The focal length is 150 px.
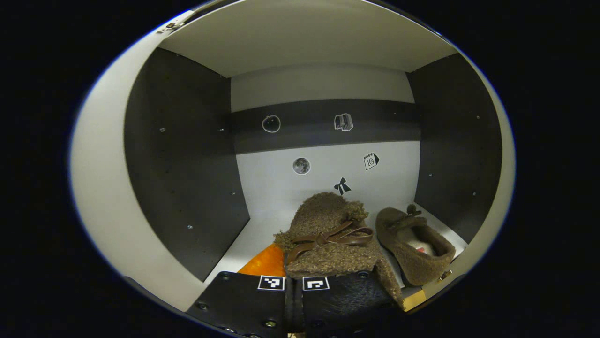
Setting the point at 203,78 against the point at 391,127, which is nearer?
the point at 203,78

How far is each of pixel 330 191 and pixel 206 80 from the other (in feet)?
1.325

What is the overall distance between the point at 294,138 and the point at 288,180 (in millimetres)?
116

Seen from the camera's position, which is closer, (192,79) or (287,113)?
(192,79)

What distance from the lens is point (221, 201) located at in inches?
10.23

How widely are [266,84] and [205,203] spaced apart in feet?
1.076

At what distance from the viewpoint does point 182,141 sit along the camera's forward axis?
6.35 inches

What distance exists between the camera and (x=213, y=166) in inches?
9.68

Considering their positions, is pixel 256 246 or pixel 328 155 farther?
pixel 328 155

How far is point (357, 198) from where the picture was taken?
37.7 cm

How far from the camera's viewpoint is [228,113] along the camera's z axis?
1.010ft

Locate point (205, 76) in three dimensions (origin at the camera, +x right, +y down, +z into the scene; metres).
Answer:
(-0.184, -0.208, 0.188)

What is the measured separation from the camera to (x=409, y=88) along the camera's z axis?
0.943 feet

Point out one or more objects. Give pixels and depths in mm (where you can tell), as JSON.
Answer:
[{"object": "thin leather bow", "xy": [328, 239]}, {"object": "white-and-grey shoe cabinet", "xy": [187, 155], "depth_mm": 175}]

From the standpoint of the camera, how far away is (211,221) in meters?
0.212

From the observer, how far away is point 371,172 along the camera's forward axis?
1.180 ft

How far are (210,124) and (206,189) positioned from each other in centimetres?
13.8

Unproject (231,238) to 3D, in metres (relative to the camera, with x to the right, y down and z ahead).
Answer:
(-0.149, 0.165, 0.267)
